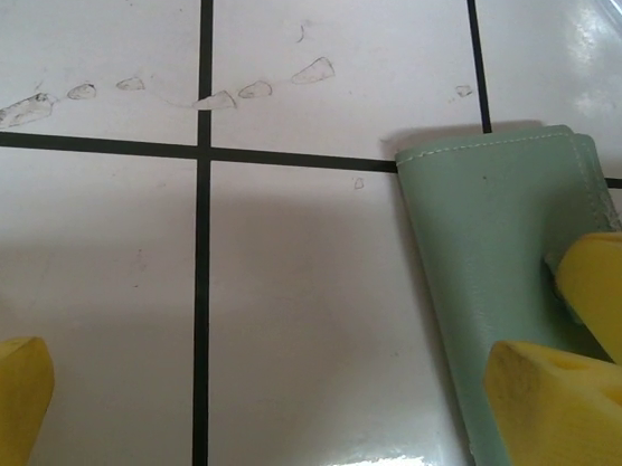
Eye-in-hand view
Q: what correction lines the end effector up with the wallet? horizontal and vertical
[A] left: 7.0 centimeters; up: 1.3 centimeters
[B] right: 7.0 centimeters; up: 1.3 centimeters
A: [B] right: 7.0 centimeters; up: 1.3 centimeters
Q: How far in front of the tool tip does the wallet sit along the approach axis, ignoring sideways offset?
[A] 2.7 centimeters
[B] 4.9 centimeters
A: [B] 4.9 centimeters
